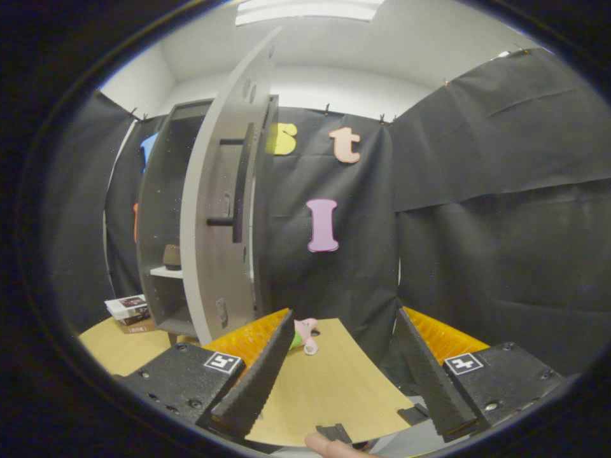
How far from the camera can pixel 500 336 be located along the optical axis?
38.1 cm

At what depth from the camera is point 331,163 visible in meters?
1.140

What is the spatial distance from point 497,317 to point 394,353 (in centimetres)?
85.3

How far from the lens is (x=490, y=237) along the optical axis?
1.685 ft

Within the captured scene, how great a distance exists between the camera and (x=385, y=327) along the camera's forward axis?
1.111 metres

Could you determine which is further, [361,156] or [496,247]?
[361,156]

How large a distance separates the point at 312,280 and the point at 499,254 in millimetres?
911

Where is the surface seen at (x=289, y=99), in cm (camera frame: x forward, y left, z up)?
(135.5, 18.2, 117.2)

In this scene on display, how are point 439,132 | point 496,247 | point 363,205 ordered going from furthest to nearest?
1. point 363,205
2. point 439,132
3. point 496,247

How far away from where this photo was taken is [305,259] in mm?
1095

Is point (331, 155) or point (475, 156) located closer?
point (475, 156)

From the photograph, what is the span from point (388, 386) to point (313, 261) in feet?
2.667

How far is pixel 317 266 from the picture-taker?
1106 mm

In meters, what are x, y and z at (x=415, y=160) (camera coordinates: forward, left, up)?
(0.943, -0.564, 0.430)

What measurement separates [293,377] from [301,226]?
820 mm

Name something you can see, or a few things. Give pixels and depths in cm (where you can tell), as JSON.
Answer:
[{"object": "wooden table", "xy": [338, 381], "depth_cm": 40.1}, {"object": "dark bar handle", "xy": [240, 184]}, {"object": "grey shoe cabinet", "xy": [163, 209]}]

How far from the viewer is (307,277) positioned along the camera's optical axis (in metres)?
1.097

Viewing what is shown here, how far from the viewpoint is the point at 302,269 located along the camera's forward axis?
1.094 m
